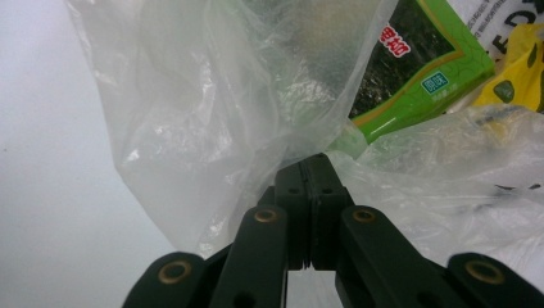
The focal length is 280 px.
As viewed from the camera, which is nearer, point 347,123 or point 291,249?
point 291,249

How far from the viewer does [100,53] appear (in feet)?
0.480

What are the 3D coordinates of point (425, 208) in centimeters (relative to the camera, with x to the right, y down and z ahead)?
(6.9, 2.5, 12.5)

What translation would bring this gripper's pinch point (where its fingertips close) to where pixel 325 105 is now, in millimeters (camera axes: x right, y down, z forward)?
(14, -29, 10)

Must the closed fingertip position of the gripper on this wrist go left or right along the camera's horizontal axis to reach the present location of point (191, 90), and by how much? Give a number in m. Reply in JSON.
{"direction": "left", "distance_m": 0.051}

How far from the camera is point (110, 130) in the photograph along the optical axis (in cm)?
13.7

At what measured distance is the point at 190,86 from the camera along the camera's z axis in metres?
0.144

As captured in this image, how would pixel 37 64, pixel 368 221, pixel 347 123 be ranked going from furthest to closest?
pixel 37 64 > pixel 347 123 > pixel 368 221

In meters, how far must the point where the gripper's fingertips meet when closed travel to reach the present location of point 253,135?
0.031

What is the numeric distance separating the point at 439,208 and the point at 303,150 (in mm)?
70

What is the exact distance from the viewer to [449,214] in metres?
0.124

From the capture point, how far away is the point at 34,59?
5.63 inches

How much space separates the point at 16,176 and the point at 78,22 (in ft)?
0.281

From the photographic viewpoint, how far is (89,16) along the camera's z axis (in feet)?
0.494

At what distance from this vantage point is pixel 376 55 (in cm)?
12.7

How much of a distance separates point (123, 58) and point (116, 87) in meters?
0.018

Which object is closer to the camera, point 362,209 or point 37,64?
point 362,209

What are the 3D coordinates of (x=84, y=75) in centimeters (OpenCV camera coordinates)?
(-9.8, -4.1, 14.4)

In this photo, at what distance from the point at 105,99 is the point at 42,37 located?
0.051 meters

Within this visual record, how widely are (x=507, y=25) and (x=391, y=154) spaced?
111 mm

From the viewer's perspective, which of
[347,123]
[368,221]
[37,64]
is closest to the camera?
[368,221]

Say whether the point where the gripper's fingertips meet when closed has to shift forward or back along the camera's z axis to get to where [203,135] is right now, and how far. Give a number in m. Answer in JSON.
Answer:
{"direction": "forward", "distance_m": 0.023}

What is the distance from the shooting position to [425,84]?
13.4 centimetres

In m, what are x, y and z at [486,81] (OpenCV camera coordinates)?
(0.110, -0.037, 0.141)

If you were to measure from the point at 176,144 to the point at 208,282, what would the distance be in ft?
0.287

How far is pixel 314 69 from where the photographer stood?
0.133 meters

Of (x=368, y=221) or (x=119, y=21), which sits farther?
(x=119, y=21)
